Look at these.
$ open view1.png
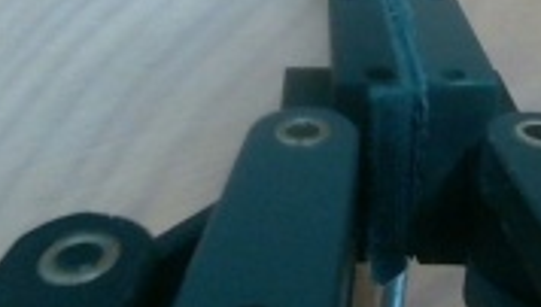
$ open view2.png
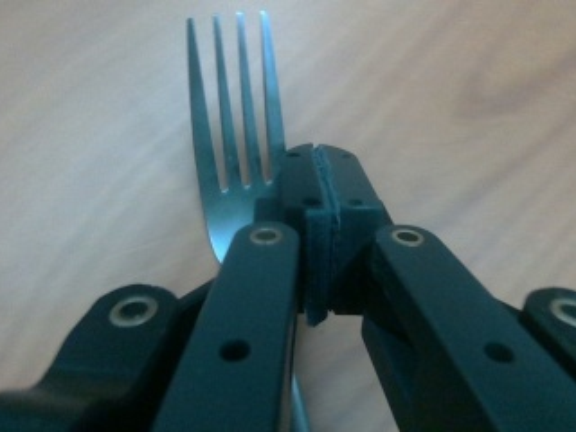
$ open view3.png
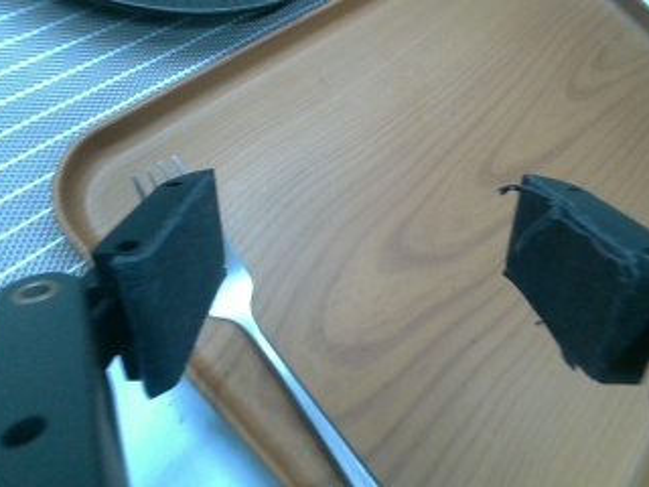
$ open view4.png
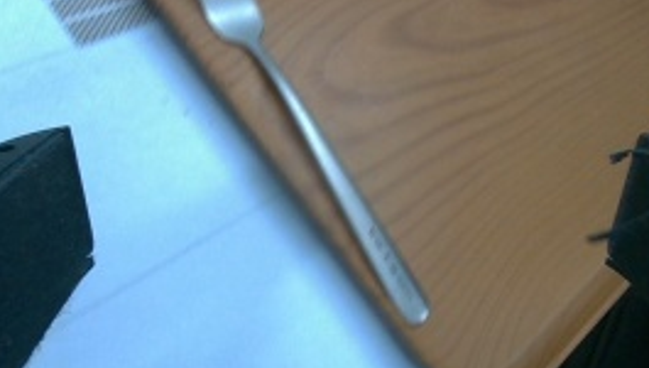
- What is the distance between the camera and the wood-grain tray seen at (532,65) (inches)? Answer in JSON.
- {"value_in": 10.8}
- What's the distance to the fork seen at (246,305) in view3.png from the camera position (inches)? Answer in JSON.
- {"value_in": 6.9}
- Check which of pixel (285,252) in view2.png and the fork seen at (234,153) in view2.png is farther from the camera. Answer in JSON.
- {"value": "fork seen at (234,153) in view2.png"}
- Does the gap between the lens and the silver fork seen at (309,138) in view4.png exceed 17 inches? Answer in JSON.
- {"value": false}
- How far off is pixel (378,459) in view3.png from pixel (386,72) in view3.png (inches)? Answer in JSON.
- {"value_in": 7.4}
